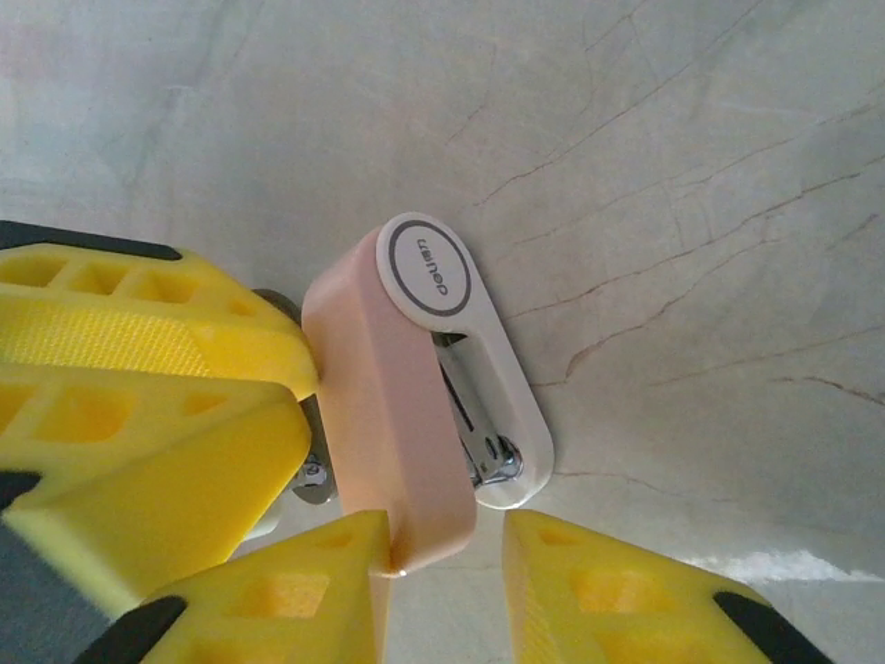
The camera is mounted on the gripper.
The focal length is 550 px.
A grasp on the pink stapler requires a jaw opening of about 0.04 m.
In this image, the depth of the pink stapler is roughly 0.10 m.
